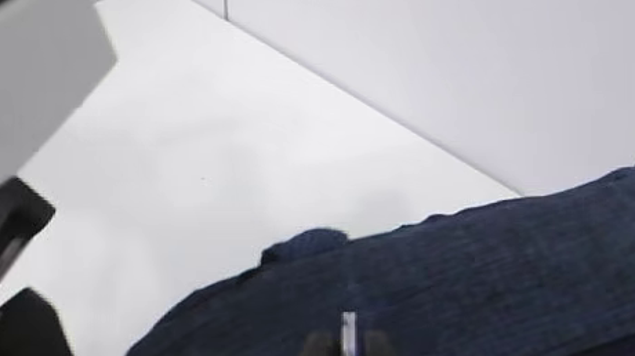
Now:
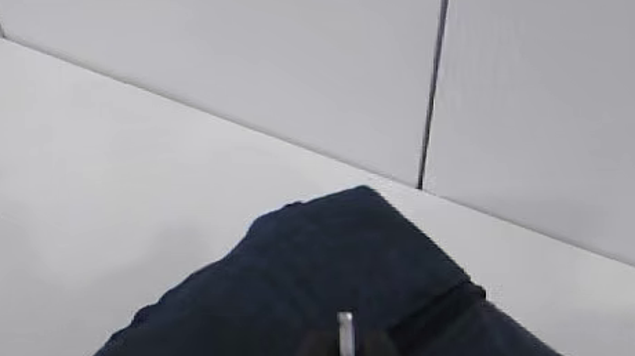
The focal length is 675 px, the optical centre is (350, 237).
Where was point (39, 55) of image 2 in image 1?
[253, 43]
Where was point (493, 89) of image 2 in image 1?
out of view
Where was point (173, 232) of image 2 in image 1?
[352, 225]
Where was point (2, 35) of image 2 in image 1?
[224, 18]
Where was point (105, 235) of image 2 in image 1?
[290, 213]
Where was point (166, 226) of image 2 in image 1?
[346, 218]
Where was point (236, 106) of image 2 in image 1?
[429, 123]
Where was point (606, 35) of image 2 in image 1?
out of view
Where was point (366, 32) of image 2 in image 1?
[594, 73]
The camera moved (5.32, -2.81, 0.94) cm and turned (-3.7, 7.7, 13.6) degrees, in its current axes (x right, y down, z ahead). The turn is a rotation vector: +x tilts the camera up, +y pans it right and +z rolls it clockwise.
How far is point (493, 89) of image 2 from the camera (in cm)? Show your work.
Match in image 1: out of view, so can't triangulate
Estimated depth ≈ 40.2 cm
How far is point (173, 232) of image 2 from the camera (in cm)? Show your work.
Match in image 1: (352, 225)
Lens distortion: small
Corrected for the turn = (352, 225) rotated by (3.7, -7.7, -13.6) degrees = (253, 192)
Parallax in x = 253 - 173 = 80 px
Pixels from centre = 253 - 350 = -97 px
Depth = (focal length · move right - pixels from centre · move ahead) / parallax = (675 · 5.32 - (-97) · 0.94) / 80 = (3591 - (-91.18)) / 80 = 3682.18 / 80 = 46.0 cm
